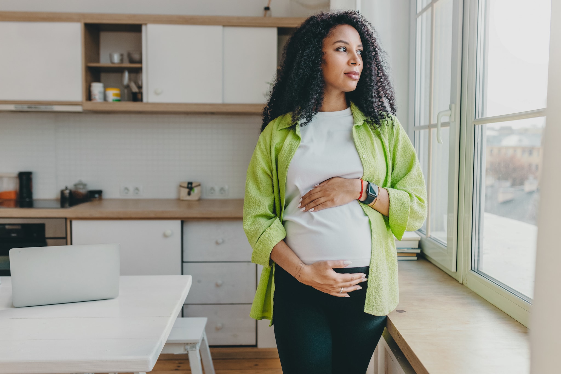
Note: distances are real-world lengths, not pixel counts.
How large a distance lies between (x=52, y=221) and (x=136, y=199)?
2.12ft

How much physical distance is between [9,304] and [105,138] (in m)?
1.87

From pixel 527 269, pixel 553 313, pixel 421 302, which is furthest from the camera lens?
pixel 421 302

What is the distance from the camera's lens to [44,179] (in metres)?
2.86

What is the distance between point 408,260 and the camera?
1953mm

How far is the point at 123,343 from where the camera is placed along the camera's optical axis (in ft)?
3.12

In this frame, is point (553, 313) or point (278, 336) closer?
point (553, 313)

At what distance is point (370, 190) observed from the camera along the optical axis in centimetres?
116

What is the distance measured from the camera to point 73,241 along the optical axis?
232cm

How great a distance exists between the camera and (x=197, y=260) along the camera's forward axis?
239 cm

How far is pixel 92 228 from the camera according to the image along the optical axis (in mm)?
2316

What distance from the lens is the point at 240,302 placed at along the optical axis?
94.4 inches

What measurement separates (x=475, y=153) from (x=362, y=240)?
643mm

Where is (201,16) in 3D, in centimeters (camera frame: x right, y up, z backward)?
(-47, 101, -247)

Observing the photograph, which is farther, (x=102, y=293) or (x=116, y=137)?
(x=116, y=137)

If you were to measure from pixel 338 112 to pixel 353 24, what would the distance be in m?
0.27

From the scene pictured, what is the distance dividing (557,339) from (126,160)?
2.79 meters

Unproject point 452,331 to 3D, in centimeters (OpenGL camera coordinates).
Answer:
(49, -41, -119)

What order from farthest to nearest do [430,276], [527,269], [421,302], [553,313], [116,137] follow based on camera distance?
[116,137], [430,276], [421,302], [527,269], [553,313]

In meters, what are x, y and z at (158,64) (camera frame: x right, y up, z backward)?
(-0.73, 0.73, -2.49)

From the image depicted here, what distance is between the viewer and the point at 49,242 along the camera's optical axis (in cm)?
229

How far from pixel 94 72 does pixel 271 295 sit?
2.12m

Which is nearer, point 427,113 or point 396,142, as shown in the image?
point 396,142
